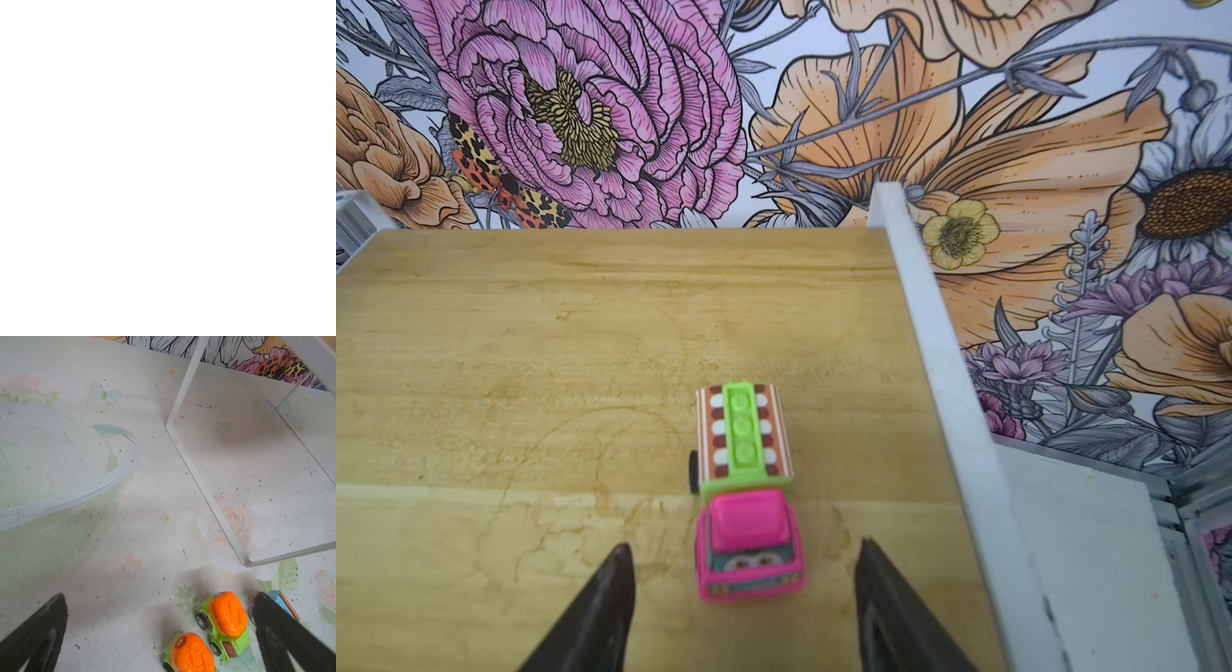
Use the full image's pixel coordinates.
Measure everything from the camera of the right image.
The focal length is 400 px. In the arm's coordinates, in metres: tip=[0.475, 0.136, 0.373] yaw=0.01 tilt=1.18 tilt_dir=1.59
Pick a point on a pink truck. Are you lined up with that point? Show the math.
Pink truck: at (747, 489)
Going straight down, the gripper lands at: (740, 571)
Gap right in the image ≈ 0.002 m
Gap up in the image ≈ 0.016 m
Image right, in the arm's axes = (cos(yaw), sin(yaw)) = (cos(0.01), sin(0.01)) = (1.000, 0.010)
Image up, in the arm's axes = (-sin(yaw), cos(yaw)) = (-0.010, 1.000)
Move = gap right × image right + gap up × image up = 0.002 × (1.000, 0.010) + 0.016 × (-0.010, 1.000) = (0.002, 0.016) m
New position = tip + move = (0.475, 0.136) + (0.002, 0.016) = (0.477, 0.152) m
Distance to move = √(0.002² + 0.016²) = 0.016 m
Lined up (within 0.02 m)? 0.016 < 0.02, so yes
